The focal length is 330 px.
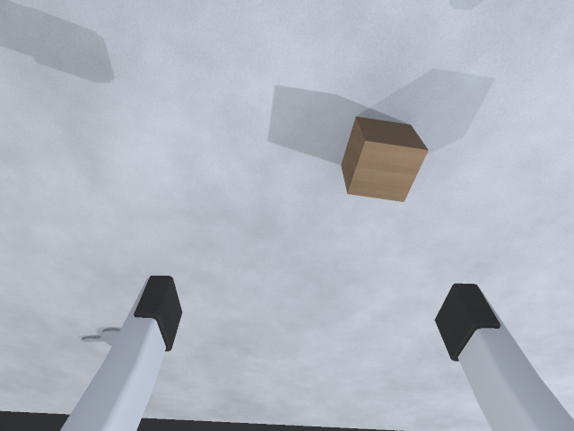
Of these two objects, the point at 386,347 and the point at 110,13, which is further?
the point at 386,347

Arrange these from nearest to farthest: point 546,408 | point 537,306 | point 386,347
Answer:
point 546,408 < point 537,306 < point 386,347

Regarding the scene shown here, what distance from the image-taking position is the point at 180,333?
0.300m

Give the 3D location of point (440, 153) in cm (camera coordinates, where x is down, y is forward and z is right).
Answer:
(-3.4, 18.3, 8.3)

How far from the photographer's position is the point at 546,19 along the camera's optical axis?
145 millimetres

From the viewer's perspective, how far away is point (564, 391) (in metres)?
0.340

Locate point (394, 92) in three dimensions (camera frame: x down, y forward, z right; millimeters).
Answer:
(-60, 163, 52)

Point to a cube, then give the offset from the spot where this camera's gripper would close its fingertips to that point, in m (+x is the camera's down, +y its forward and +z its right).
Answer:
[382,159], offset (-0.054, 0.044, 0.037)

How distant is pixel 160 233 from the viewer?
0.223 metres

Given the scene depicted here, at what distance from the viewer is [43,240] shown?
0.230m

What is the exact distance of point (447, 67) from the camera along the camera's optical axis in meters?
0.156

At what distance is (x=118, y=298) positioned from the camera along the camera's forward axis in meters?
0.270

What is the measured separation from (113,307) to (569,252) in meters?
0.347

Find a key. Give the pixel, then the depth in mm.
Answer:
(104,336), 301 mm

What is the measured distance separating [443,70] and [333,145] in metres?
0.061

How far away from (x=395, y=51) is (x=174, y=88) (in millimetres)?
108

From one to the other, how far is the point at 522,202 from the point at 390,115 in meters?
0.102

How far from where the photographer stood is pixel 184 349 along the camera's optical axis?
317 millimetres
